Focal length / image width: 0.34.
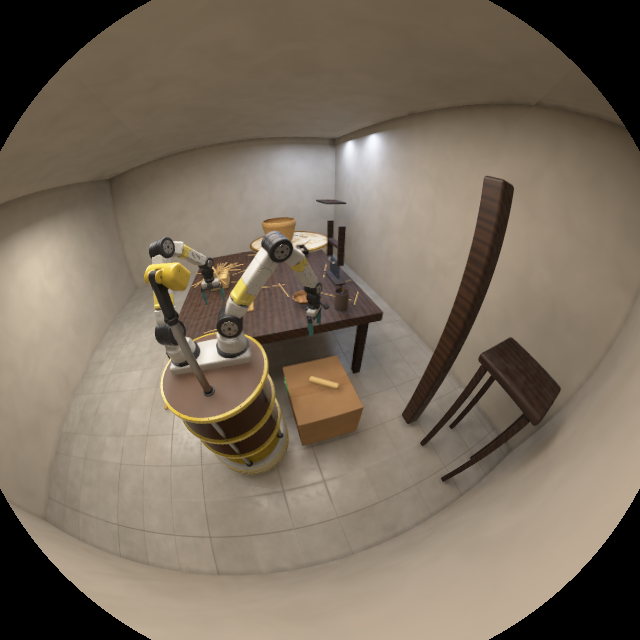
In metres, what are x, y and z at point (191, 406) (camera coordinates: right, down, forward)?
(-0.548, 0.369, 0.768)

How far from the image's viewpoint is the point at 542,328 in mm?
967

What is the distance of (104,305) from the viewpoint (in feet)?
8.156

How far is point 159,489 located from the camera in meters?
0.993

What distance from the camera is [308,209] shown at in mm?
4089

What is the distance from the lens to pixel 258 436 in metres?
1.113

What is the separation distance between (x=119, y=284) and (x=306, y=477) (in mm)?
4649

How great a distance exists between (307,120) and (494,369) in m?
3.418

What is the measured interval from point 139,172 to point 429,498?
6.047 meters

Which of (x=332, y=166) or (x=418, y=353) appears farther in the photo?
(x=332, y=166)

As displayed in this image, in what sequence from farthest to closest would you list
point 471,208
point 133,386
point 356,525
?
point 133,386, point 471,208, point 356,525

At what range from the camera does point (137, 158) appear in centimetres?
191.8

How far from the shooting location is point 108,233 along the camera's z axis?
8.280ft

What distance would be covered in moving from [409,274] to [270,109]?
259.4 centimetres

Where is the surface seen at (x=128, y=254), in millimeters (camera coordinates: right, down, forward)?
(-4093, -1400, 3236)

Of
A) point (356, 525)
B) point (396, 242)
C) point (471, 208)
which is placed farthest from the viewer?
point (396, 242)

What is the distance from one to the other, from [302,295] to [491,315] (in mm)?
1640

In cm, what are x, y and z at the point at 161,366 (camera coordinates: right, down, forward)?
(-184.9, 54.2, 203.6)

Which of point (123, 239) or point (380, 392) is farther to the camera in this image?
point (123, 239)

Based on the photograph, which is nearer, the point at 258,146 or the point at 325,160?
the point at 258,146

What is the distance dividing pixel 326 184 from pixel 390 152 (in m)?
2.038

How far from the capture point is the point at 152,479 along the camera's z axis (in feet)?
3.415

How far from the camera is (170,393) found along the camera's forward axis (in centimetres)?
80.5
